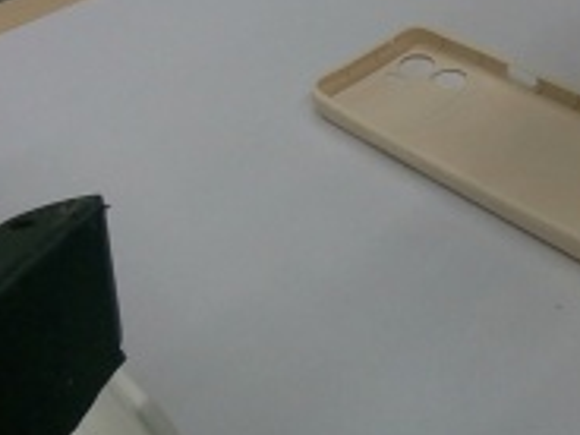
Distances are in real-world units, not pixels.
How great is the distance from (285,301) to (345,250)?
31 millimetres

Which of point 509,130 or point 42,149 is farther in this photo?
point 42,149

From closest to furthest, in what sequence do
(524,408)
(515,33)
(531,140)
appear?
(524,408) → (531,140) → (515,33)

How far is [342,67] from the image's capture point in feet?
1.098

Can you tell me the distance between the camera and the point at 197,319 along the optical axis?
0.803ft

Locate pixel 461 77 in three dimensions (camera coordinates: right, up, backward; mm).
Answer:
(86, 70, -332)

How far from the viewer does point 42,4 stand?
501mm

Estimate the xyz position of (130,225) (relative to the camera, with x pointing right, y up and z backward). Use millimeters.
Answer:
(-62, -3, -286)

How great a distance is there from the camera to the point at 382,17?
38.8 cm

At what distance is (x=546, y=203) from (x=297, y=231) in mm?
98

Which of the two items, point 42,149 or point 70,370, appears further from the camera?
point 42,149

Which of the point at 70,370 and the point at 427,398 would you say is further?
the point at 427,398

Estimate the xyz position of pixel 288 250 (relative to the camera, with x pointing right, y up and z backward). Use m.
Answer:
(0.000, -0.012, -0.263)

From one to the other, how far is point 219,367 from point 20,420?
154mm

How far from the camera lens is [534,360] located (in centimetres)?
21.1

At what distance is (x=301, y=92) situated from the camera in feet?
1.118

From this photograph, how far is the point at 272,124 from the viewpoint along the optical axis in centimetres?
32.4

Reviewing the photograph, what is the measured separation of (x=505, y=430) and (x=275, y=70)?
0.737 feet

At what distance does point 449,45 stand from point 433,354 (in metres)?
0.187

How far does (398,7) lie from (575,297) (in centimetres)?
22.7

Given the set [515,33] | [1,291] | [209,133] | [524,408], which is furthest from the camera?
[515,33]

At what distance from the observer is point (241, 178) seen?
299 millimetres

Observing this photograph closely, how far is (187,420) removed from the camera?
216mm
